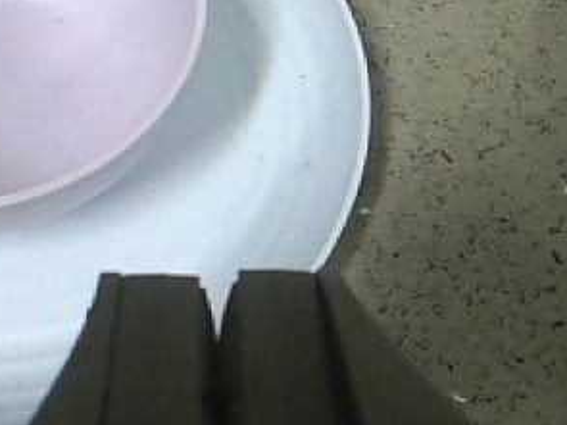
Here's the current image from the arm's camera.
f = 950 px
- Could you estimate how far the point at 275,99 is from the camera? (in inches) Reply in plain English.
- The z-distance from the camera to the point at 275,99 is 12.1 inches.
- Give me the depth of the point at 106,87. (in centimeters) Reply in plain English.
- The point at 106,87 appears at a camera distance of 30.2 centimeters.
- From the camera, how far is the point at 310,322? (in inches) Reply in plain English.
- The camera is separated from the point at 310,322 by 4.1 inches.
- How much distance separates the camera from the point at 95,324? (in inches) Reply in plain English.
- The point at 95,324 lies at roughly 3.9 inches from the camera.
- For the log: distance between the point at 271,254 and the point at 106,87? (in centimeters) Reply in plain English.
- The 3D distance between the point at 271,254 and the point at 106,87 comes to 7.8 centimeters.
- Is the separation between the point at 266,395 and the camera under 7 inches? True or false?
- True
